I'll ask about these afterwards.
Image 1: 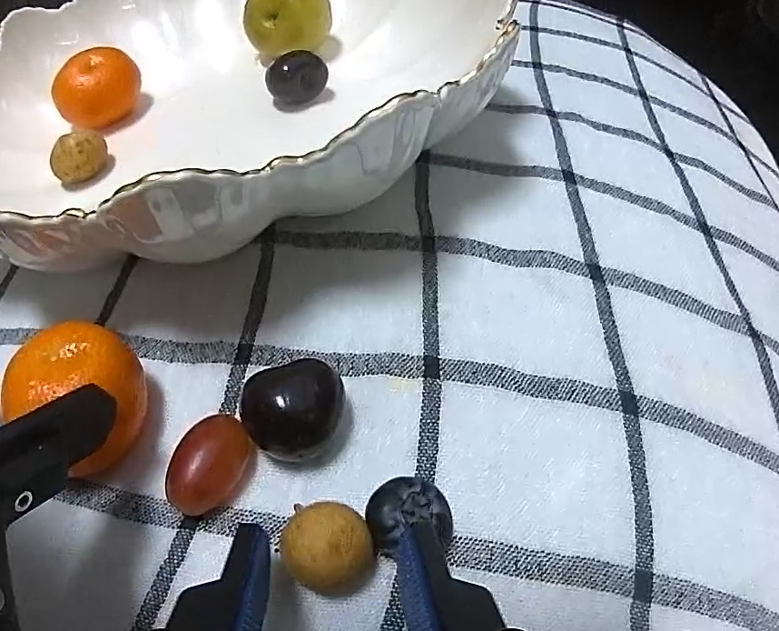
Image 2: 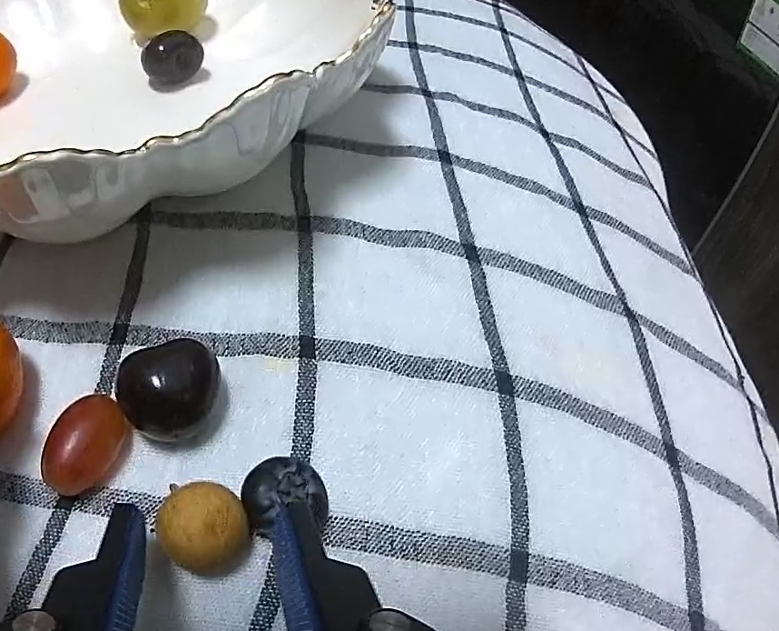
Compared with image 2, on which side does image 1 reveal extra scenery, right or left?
left

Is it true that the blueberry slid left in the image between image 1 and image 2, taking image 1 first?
yes

